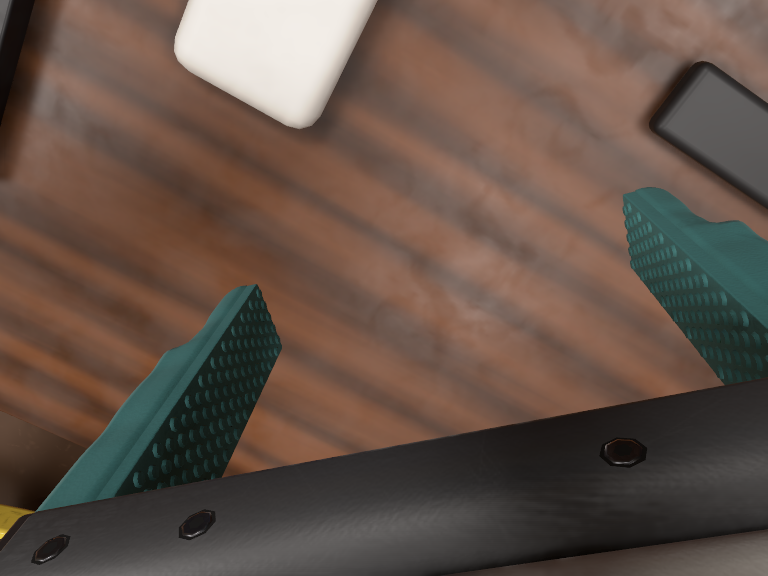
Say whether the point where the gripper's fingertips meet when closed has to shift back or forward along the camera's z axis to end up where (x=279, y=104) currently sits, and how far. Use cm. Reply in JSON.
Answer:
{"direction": "forward", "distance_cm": 15.2}

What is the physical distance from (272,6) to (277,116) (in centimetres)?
5.7

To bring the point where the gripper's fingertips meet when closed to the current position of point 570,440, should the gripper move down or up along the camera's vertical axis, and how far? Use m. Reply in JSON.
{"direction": "down", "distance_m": 0.021}

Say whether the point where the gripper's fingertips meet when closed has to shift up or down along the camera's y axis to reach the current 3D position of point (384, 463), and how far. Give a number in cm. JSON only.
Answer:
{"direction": "down", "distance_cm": 2.5}

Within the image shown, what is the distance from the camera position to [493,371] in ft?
1.42

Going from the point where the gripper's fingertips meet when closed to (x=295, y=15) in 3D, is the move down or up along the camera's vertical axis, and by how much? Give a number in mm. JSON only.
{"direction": "up", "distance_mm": 139}

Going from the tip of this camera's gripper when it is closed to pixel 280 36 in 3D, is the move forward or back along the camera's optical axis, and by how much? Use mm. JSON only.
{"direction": "forward", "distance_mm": 137}

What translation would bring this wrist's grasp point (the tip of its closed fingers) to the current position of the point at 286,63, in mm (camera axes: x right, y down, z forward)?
(-70, -118, 142)

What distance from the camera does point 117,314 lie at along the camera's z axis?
0.43 m

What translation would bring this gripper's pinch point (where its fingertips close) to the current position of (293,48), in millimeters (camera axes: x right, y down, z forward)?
(-65, -124, 139)

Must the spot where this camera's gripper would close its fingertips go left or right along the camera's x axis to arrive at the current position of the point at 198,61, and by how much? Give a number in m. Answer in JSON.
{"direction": "left", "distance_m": 0.118}

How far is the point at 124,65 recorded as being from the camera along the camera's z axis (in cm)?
36.0

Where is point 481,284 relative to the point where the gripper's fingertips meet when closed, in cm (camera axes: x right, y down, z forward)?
(4.9, 0.1, 22.1)

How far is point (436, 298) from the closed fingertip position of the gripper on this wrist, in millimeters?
228

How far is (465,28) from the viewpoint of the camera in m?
0.34

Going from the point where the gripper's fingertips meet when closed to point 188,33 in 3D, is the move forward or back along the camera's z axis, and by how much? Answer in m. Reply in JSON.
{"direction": "forward", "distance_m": 0.140}

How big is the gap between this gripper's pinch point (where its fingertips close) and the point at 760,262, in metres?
0.09

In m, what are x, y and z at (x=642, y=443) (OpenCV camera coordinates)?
(0.028, 0.017, 0.065)

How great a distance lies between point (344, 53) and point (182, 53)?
0.09m

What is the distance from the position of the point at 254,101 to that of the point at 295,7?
5.5 cm
